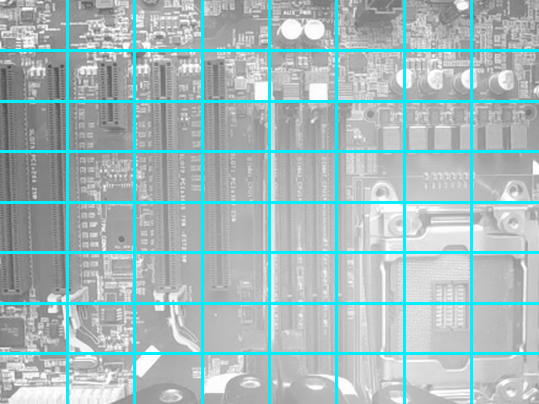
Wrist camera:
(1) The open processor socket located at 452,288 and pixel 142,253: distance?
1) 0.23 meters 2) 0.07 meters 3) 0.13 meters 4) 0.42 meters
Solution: 3)
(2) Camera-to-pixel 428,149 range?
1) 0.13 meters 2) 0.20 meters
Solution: 2)
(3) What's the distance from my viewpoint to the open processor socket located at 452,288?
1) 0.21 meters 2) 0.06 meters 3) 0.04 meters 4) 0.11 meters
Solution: 1)
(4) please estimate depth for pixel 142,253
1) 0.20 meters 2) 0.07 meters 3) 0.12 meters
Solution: 1)
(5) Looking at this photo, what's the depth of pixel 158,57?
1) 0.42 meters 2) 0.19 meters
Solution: 2)
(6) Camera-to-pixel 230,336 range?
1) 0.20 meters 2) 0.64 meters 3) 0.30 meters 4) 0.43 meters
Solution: 1)
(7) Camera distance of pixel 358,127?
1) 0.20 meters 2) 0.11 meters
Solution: 1)
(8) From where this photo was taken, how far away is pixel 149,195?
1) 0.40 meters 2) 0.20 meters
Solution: 2)
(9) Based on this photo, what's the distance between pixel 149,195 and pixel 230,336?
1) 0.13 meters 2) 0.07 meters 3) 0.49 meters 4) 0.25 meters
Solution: 2)
